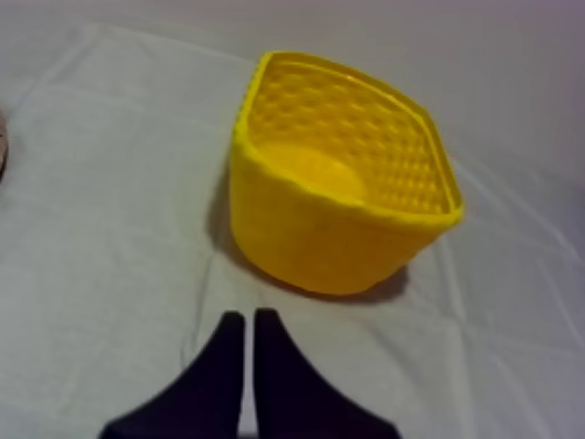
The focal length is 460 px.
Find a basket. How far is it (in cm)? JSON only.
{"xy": [340, 221], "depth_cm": 28.2}
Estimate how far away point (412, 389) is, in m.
0.317
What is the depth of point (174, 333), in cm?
29.4
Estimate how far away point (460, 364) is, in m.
0.347
